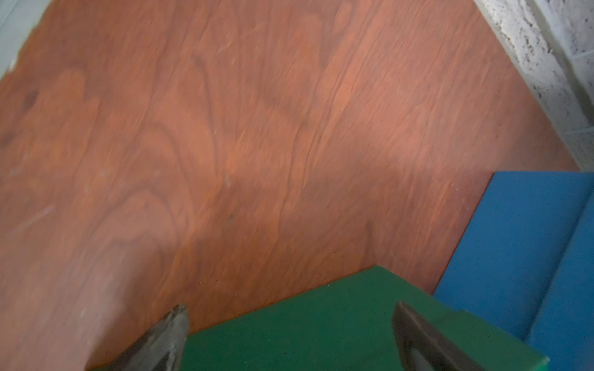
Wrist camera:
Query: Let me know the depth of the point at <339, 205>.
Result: 19.3 centimeters
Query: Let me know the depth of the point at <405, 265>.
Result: 22.8 centimeters
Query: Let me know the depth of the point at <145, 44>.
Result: 13.6 centimeters
